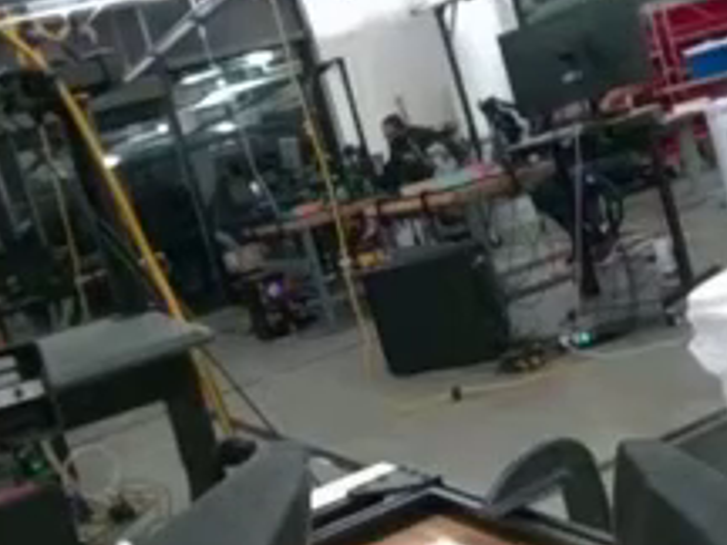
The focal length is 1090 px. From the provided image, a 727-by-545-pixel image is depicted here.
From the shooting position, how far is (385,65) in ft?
18.82

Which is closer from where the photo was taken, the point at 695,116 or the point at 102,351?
the point at 102,351

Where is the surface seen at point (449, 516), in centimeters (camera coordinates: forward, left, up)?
(81.5, -6.5, -18.3)

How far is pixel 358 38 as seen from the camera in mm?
5727

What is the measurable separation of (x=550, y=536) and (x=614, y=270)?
15.310 ft

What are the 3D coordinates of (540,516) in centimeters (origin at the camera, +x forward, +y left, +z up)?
(72.3, -11.8, -16.2)

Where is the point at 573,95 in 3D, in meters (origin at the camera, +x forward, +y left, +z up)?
(4.725, -0.911, 0.761)

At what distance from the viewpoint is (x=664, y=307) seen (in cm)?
482.0

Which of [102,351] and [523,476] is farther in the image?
[102,351]

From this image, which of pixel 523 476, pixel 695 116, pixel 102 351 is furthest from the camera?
pixel 695 116

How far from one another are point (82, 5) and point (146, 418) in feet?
15.35

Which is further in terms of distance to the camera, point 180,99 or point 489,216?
point 180,99

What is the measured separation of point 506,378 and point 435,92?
5.852 feet

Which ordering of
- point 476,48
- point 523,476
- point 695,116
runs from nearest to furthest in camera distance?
1. point 523,476
2. point 695,116
3. point 476,48

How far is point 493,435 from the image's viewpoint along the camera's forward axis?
3.88 metres

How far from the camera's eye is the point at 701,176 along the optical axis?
5.38m

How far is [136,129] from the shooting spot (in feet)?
18.95

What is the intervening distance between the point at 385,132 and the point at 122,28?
146.2 centimetres

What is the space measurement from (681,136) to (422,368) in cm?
166.5

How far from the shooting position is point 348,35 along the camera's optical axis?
5727 mm

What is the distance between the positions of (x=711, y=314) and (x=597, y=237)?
8.990 ft

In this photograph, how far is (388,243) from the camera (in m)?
5.63

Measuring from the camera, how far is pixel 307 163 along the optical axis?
581.4 cm
